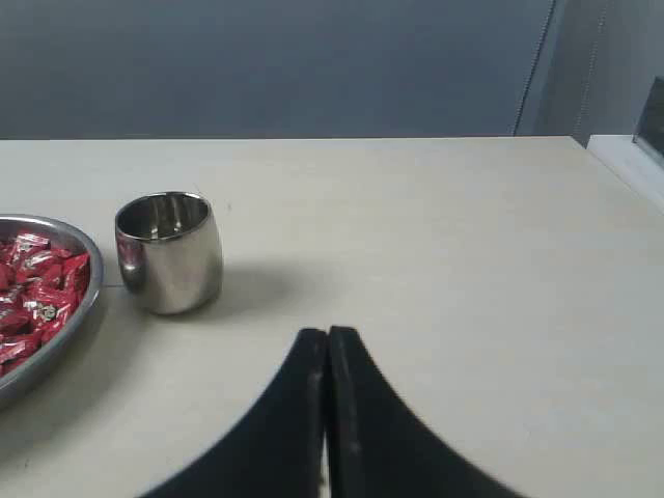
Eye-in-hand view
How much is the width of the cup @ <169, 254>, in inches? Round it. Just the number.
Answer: 3
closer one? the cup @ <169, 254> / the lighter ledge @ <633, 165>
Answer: cup
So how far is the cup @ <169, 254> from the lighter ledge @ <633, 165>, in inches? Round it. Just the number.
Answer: 21
